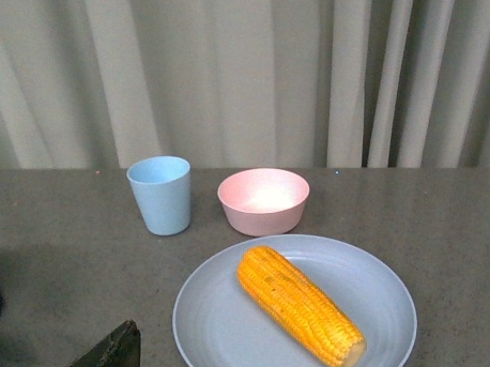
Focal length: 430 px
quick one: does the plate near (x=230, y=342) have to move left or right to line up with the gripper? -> right
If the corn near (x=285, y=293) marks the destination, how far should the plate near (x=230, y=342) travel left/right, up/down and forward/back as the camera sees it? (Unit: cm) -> right 5.0 / up 4.6 / back 0.7
